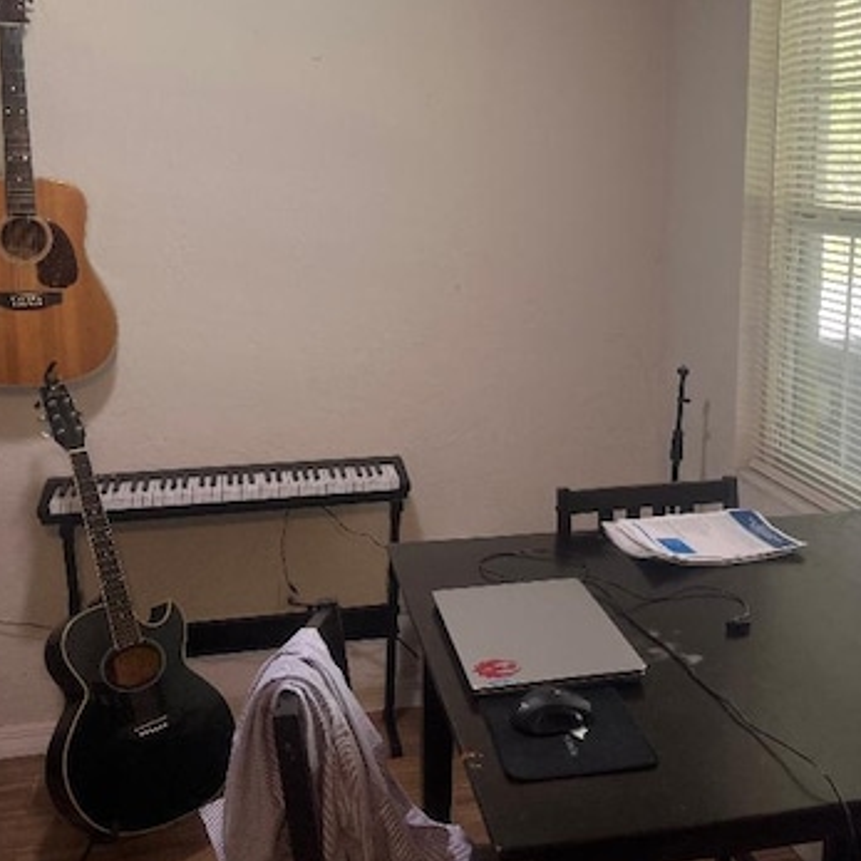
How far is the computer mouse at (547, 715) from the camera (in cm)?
139.3
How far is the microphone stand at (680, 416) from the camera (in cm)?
304.9
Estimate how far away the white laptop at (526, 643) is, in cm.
162.8
